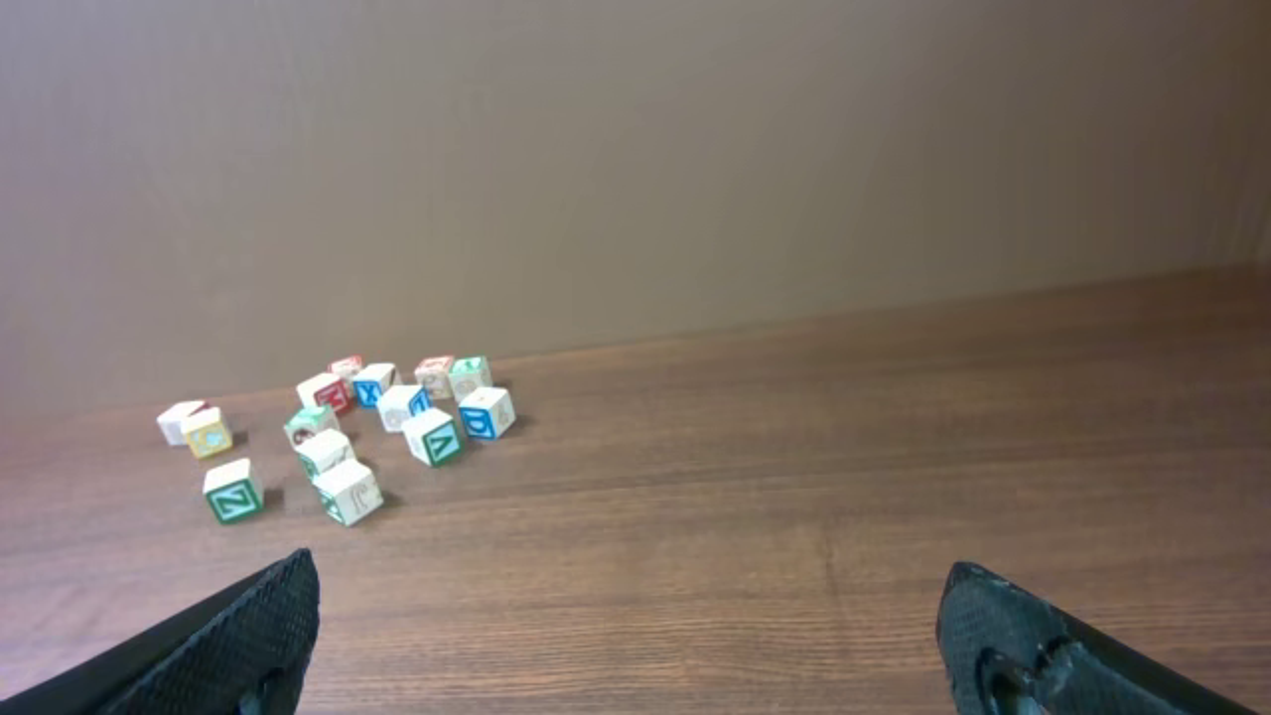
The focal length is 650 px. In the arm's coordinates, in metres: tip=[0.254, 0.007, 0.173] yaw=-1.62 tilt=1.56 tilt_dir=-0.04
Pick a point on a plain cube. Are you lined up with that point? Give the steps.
Plain cube: pixel (346, 487)
Spot straight below the gripper: below the image
Error right in the image ≈ -0.220 m
Error up in the image ≈ 0.281 m
Image right, in the arm's axes = (cos(yaw), sin(yaw)) = (cos(-1.62), sin(-1.62)) = (-0.049, -0.999)
Image up, in the arm's axes = (-sin(yaw), cos(yaw)) = (0.999, -0.049)
Move = error right * image right + error up * image up = -0.220 * (-0.049, -0.999) + 0.281 * (0.999, -0.049) = (0.291, 0.206) m
Goal = tip + move = (0.254, 0.007) + (0.291, 0.206) = (0.545, 0.213) m
Distance to move = sqrt(0.291^2 + 0.206^2) = 0.357 m
Lined up (within 0.02 m)? 0.357 >= 0.02, so no
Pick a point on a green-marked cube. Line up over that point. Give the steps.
Green-marked cube: pixel (429, 429)
Spot straight below the gripper: below the image
Error right in the image ≈ -0.179 m
Error up in the image ≈ 0.342 m
Image right, in the arm's axes = (cos(yaw), sin(yaw)) = (cos(-1.62), sin(-1.62)) = (-0.049, -0.999)
Image up, in the arm's axes = (-sin(yaw), cos(yaw)) = (0.999, -0.049)
Move = error right * image right + error up * image up = -0.179 * (-0.049, -0.999) + 0.342 * (0.999, -0.049) = (0.350, 0.162) m
Goal = tip + move = (0.254, 0.007) + (0.350, 0.162) = (0.604, 0.169) m
Distance to move = sqrt(0.350^2 + 0.162^2) = 0.386 m
Lined up before moving (within 0.02 m)? 0.386 >= 0.02, so no
